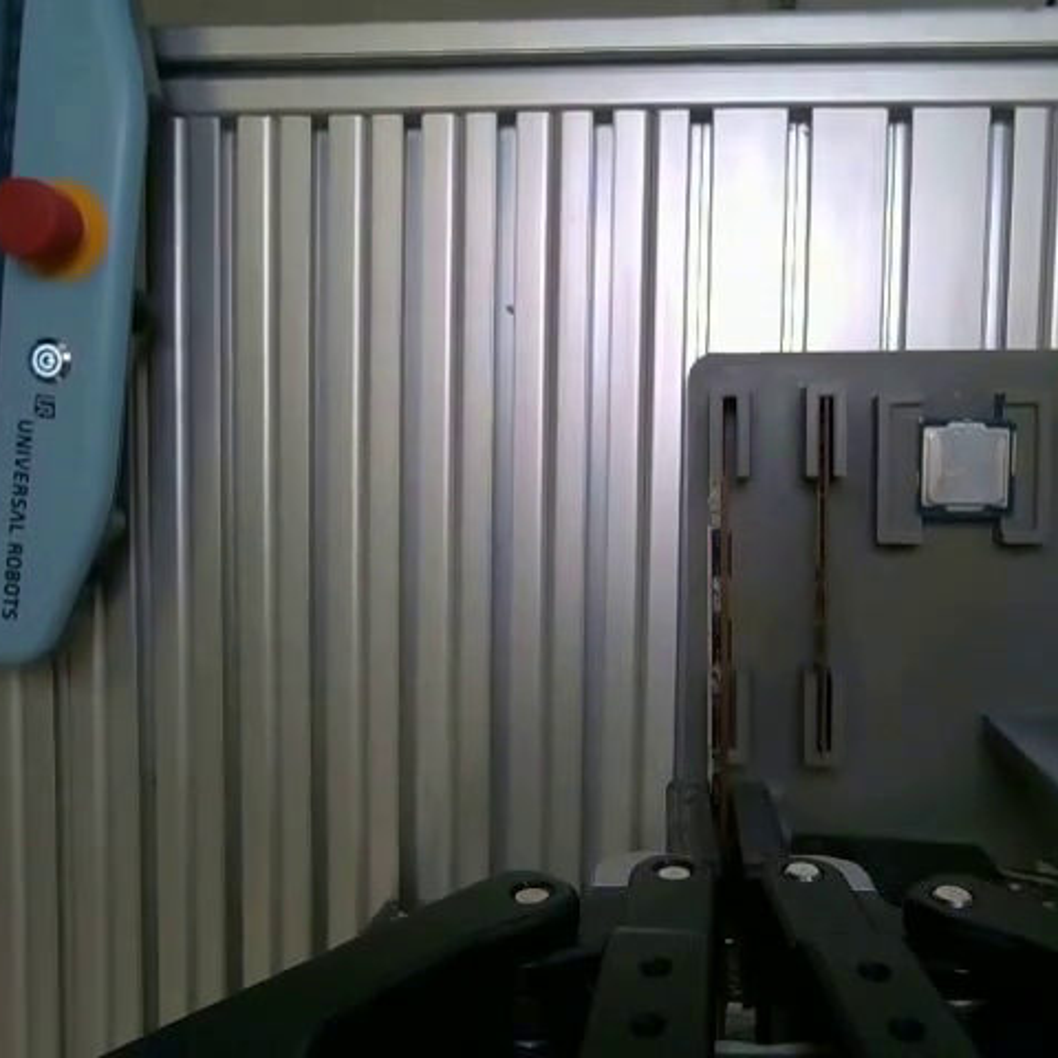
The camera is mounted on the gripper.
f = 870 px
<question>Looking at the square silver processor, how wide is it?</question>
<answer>3.5 centimeters</answer>
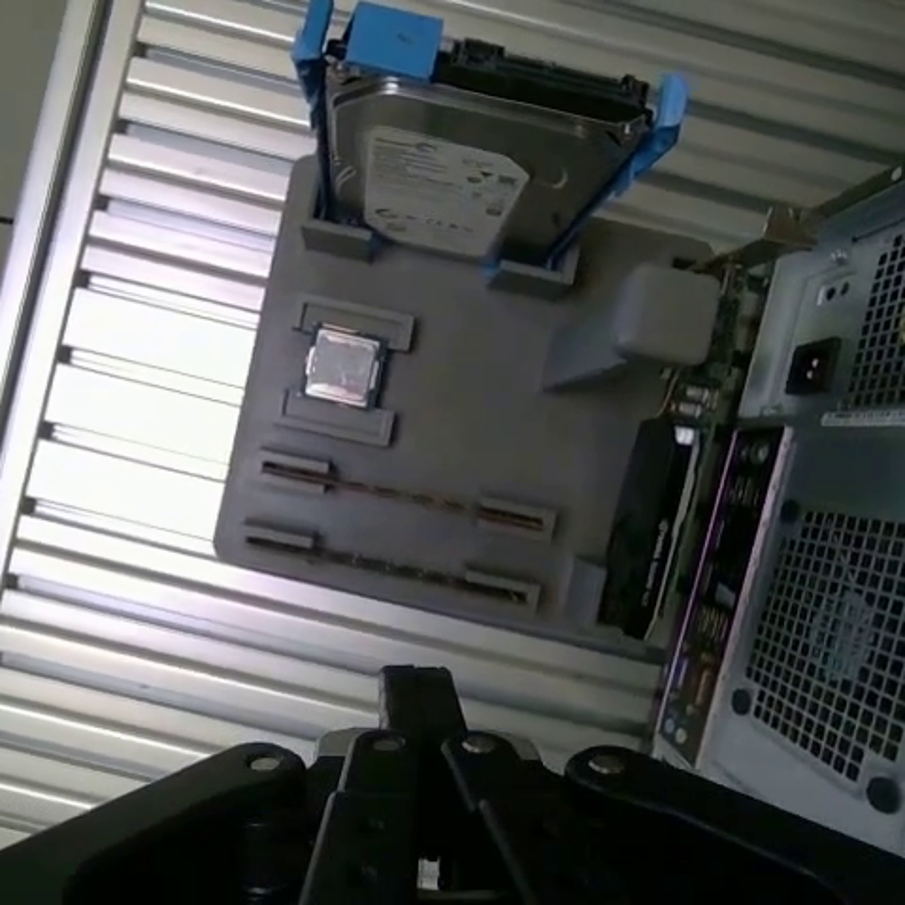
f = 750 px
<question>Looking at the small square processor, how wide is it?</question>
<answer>3.6 centimeters</answer>
